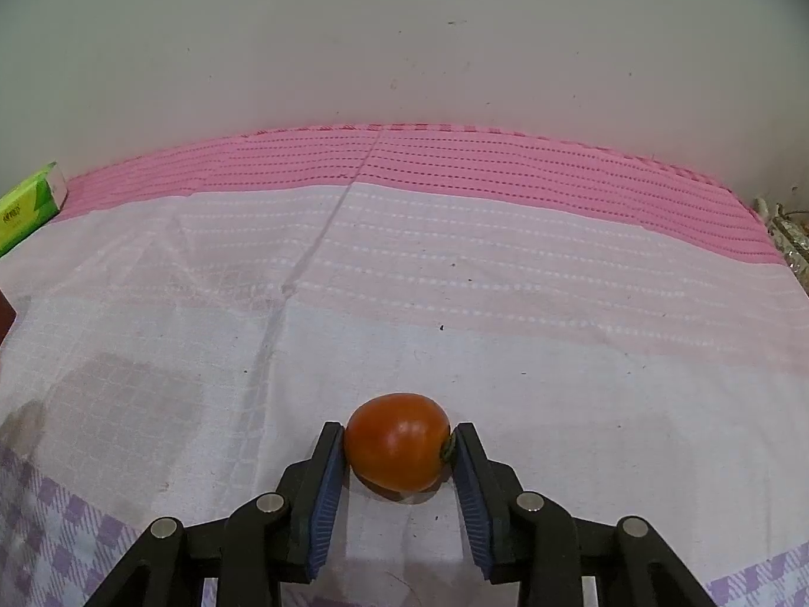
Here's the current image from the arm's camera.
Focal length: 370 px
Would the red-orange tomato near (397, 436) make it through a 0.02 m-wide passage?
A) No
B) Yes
A
